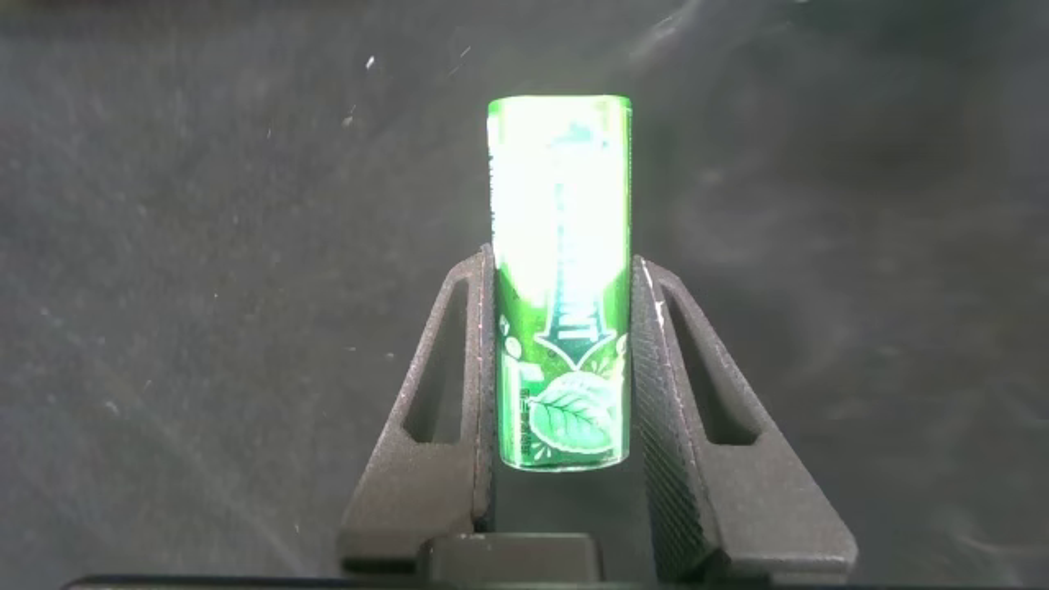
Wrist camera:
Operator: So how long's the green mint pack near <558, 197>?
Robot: 7.6cm
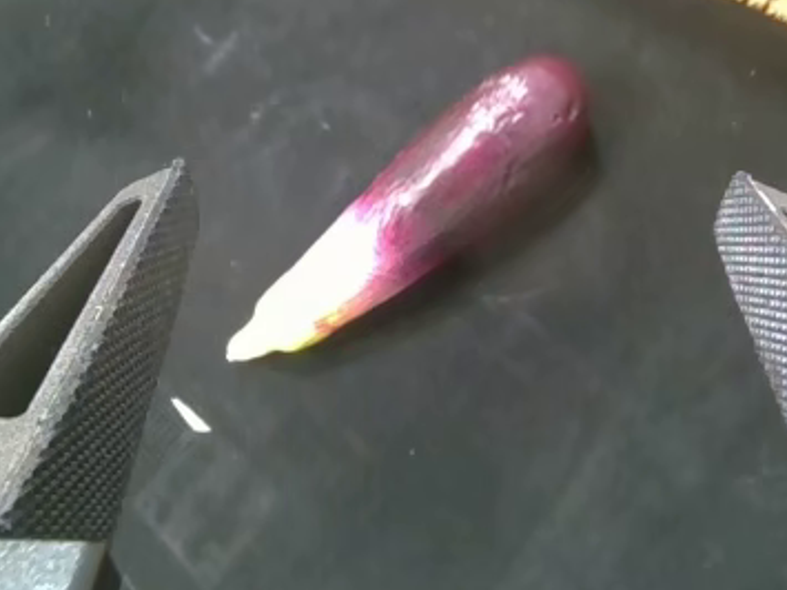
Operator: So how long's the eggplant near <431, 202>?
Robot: 16.4cm
